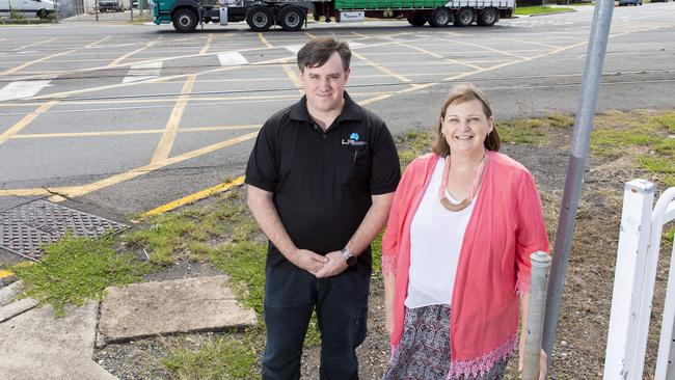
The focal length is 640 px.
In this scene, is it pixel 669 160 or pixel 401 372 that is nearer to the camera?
pixel 401 372

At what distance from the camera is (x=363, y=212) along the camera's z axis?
2.86m

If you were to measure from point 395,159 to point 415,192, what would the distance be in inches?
16.0

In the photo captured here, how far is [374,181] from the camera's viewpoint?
2812mm

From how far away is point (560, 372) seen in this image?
3.44 m

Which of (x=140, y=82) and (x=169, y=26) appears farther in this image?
(x=169, y=26)

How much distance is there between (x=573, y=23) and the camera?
29625 mm

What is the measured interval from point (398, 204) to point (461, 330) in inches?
21.3

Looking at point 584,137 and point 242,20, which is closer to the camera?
point 584,137

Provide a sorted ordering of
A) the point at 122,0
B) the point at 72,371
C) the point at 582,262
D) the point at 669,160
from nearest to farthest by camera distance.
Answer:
the point at 72,371, the point at 582,262, the point at 669,160, the point at 122,0

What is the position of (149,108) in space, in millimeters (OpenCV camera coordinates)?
(-2988, -1293, 10141)

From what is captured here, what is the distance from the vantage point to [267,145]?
2799 millimetres

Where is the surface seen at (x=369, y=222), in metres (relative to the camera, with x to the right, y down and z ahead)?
(0.14, 0.14, 2.82)

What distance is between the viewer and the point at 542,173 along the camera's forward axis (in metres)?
6.56

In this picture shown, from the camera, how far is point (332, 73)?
8.80 ft

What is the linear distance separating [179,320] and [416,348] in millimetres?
1815

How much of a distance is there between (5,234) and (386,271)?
12.5ft

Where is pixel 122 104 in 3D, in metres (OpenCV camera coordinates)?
(-3.52, -1.40, 10.46)

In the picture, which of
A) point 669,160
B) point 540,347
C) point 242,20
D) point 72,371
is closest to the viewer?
point 540,347

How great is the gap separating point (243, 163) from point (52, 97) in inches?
220

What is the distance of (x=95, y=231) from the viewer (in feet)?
17.1

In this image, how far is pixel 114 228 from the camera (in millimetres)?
5266

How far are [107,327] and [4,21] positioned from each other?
34615mm
